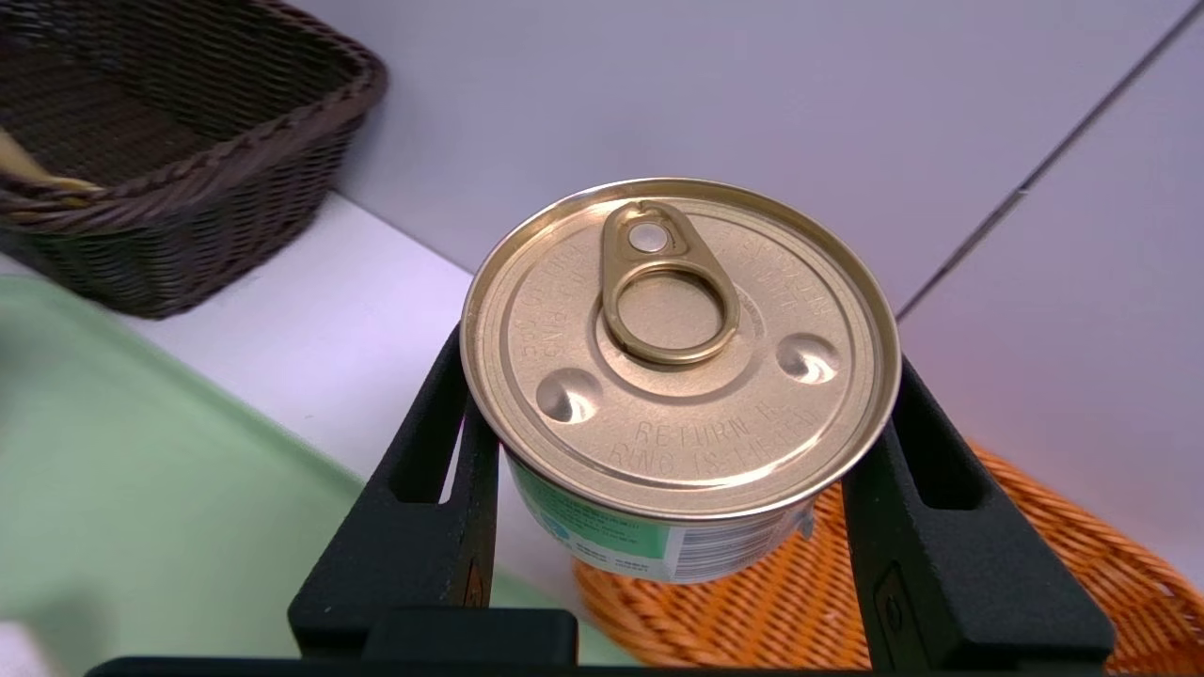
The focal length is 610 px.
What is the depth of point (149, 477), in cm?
25.3
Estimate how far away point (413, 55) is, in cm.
32.6
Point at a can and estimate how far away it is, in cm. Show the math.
Location: (683, 358)
Edge pixels: (507, 456), (870, 274)
Apparent span = √((870 − 507)² + (456 − 274)²) = 406 px
Actual span ≈ 6.8 cm
Distance = focal length × actual span ÷ apparent span = 610 × 6.8 ÷ 406 = 10.2 cm
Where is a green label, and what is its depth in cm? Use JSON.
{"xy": [625, 534], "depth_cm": 8.8}
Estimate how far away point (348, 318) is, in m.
0.352
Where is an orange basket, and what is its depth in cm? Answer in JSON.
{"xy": [771, 617], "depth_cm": 30.0}
